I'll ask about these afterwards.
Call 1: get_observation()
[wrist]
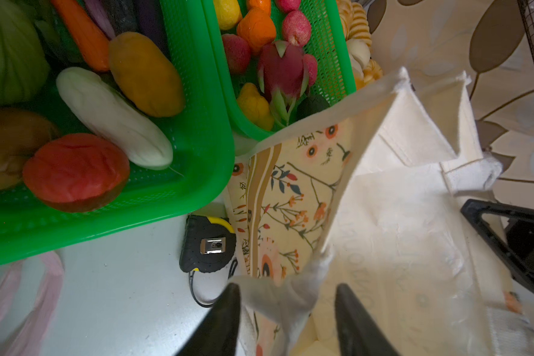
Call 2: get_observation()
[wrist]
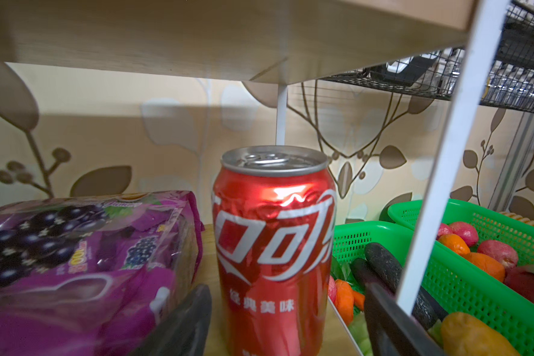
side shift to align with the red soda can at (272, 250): 0.006m to the left
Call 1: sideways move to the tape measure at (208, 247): 0.105m to the left
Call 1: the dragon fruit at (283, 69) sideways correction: 0.003m to the left
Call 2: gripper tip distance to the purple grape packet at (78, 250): 0.117m
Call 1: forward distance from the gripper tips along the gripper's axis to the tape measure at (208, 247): 0.144m
